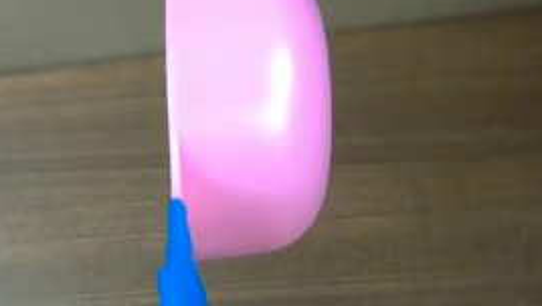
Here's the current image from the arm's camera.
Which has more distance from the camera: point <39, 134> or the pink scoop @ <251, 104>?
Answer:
point <39, 134>
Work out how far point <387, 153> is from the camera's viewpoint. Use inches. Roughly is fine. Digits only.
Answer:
20
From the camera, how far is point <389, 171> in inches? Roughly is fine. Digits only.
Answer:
20
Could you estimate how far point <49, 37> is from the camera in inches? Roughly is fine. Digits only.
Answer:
21
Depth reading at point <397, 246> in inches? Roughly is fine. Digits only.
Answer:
18
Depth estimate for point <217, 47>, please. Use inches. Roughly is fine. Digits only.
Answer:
5
